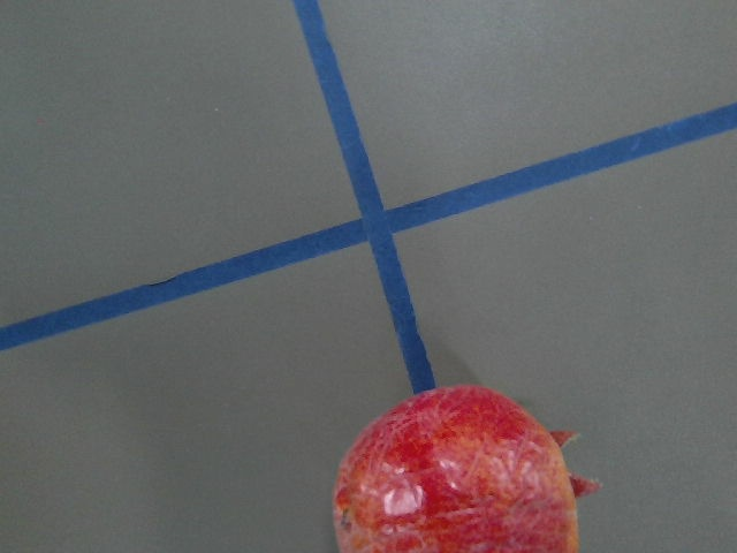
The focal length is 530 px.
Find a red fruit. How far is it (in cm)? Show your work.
Position in the image: (454, 472)
Edges: (339, 469), (567, 469)
Size in the image = 567 - 339 = 228 px
True size ≈ 7.1 cm
Distance = focal length * true size / size in the image = 530 * 7.1 / 228 = 16.5 cm
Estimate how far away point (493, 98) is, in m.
0.22
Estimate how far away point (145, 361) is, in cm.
22.8
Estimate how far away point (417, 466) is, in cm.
15.4
